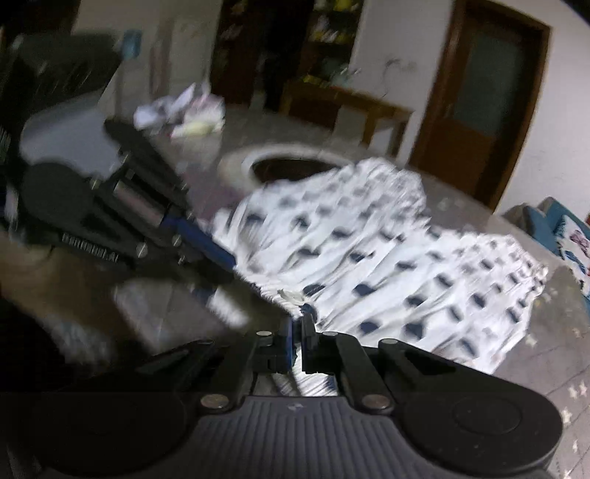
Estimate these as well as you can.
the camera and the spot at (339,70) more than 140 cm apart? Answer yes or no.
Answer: Yes
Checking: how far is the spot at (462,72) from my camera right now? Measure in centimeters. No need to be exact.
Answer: 161 cm
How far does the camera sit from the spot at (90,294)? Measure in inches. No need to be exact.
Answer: 7 in
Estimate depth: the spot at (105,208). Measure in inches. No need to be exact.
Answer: 5 in
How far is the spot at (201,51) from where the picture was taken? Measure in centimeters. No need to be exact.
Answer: 264 cm
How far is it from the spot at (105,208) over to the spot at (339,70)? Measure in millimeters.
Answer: 2299 mm
